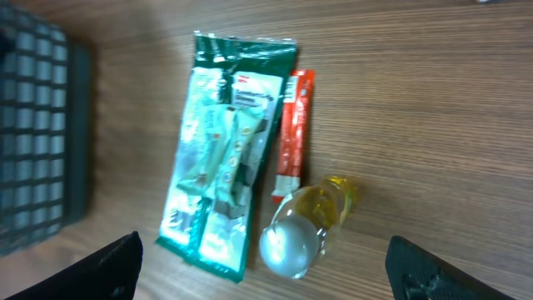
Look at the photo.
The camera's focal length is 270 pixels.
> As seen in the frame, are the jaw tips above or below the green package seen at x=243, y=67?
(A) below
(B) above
A
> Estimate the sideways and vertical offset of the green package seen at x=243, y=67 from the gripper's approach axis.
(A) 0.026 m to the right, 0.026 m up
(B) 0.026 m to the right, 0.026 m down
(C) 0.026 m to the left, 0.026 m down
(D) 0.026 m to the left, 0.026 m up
D
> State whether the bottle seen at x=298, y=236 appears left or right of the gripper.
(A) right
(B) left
A
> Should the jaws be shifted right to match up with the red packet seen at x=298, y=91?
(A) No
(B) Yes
B
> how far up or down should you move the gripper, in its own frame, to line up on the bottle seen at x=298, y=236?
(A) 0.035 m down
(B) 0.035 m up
A
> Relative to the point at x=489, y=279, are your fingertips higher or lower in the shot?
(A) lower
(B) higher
B
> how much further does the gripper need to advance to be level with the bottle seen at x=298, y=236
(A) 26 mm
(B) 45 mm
B
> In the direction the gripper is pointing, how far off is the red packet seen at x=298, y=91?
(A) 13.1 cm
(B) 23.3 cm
B
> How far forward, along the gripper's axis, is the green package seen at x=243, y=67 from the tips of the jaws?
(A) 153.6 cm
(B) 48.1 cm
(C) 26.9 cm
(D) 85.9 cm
C
